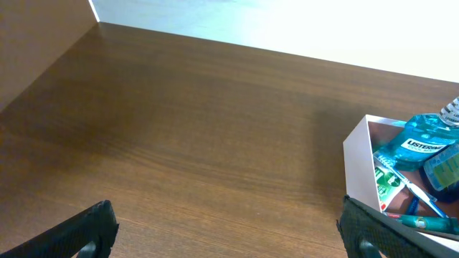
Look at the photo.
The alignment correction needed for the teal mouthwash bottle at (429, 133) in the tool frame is 30 centimetres to the right and 9 centimetres down.
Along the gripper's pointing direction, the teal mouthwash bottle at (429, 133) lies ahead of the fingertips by 24 centimetres.
